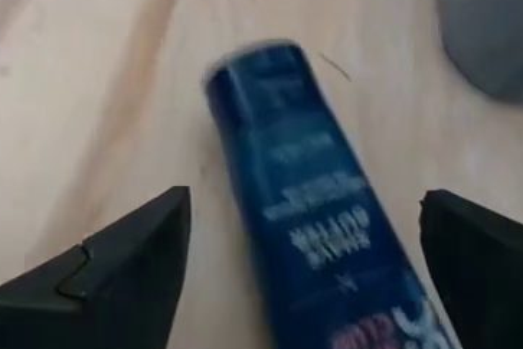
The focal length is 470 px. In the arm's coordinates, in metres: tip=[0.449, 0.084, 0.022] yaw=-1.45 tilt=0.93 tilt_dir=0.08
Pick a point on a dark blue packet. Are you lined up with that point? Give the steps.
Dark blue packet: at (301, 217)
Where the gripper would land, going straight down: (303, 203)
Error right in the image ≈ -0.001 m
Error up in the image ≈ -0.005 m
Image right, in the arm's axes = (cos(yaw), sin(yaw)) = (cos(-1.45), sin(-1.45)) = (0.121, -0.993)
Image up, in the arm's axes = (-sin(yaw), cos(yaw)) = (0.993, 0.121)
Move = error right × image right + error up × image up = -0.001 × (0.121, -0.993) + (-0.005) × (0.993, 0.121) = (-0.005, 0.000) m
Goal = tip + move = (0.449, 0.084) + (-0.005, 0.000) = (0.444, 0.084) m
Length of the move = √((-0.005)² + 0.000²) = 0.005 m
Lined up (within 0.02 m)? 0.005 < 0.02, so yes
